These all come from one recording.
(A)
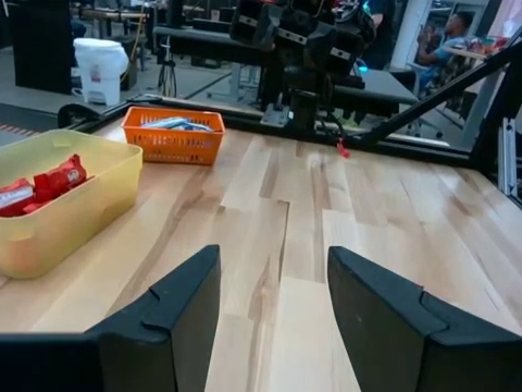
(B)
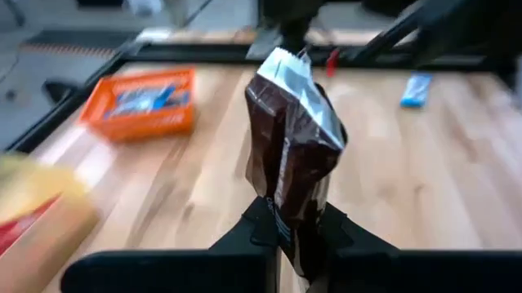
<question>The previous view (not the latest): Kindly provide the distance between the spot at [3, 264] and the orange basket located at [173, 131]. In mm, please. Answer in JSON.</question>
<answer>{"value_mm": 287}</answer>
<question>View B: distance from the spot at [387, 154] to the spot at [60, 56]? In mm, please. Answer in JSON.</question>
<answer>{"value_mm": 3418}</answer>
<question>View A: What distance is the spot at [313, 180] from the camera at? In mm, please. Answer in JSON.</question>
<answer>{"value_mm": 555}</answer>
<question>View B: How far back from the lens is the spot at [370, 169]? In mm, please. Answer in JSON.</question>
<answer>{"value_mm": 331}</answer>
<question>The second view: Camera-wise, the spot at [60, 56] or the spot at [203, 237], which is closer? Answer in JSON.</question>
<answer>{"value": "spot at [203, 237]"}</answer>
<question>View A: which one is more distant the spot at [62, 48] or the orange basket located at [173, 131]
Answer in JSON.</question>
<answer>{"value": "spot at [62, 48]"}</answer>
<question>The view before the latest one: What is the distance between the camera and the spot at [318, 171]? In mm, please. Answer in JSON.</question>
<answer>{"value_mm": 595}</answer>
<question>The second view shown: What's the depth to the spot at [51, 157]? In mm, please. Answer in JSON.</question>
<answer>{"value_mm": 387}</answer>
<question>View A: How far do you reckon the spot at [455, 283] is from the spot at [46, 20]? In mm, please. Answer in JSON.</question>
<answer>{"value_mm": 4665}</answer>
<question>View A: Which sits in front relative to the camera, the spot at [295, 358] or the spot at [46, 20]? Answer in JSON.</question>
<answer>{"value": "spot at [295, 358]"}</answer>
